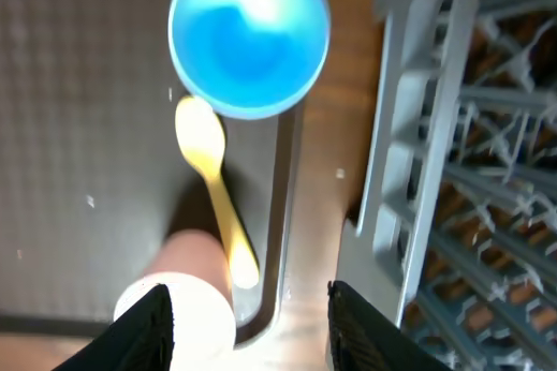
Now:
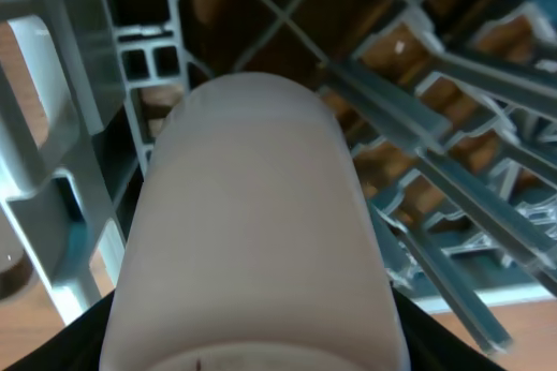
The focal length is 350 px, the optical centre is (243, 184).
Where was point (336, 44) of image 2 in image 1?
[495, 218]
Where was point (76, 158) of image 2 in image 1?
[398, 274]
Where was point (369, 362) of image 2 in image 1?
on the gripper
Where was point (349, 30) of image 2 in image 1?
[504, 212]
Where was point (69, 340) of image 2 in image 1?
on the gripper
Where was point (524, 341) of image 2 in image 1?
out of view
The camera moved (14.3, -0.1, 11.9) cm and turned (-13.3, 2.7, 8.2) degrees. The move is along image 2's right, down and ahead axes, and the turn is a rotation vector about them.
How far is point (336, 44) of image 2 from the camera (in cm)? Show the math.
Same point in image 1: (495, 218)
Lens distortion: small
Without the rotation = (495, 218) rotated by (13.3, -2.7, -8.2) degrees = (471, 102)
Parallax in x = 471 - 336 = 135 px
Pixels from centre = 471 - 243 = 228 px
Depth = (focal length · move right - pixels from centre · move ahead) / parallax = (350 · 14.3 - 228 · 11.9) / 135 = (5005 - 2713.2) / 135 = 2291.8 / 135 = 17.0 cm
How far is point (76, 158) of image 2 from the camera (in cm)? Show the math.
Same point in image 1: (398, 274)
Lens distortion: small
Without the rotation = (398, 274) rotated by (13.3, -2.7, -8.2) degrees = (380, 170)
Parallax in x = 380 - 76 = 304 px
Pixels from centre = 380 - 243 = 137 px
Depth = (focal length · move right - pixels from centre · move ahead) / parallax = (350 · 14.3 - 137 · 11.9) / 304 = (5005 - 1630.3) / 304 = 3374.7 / 304 = 11.1 cm
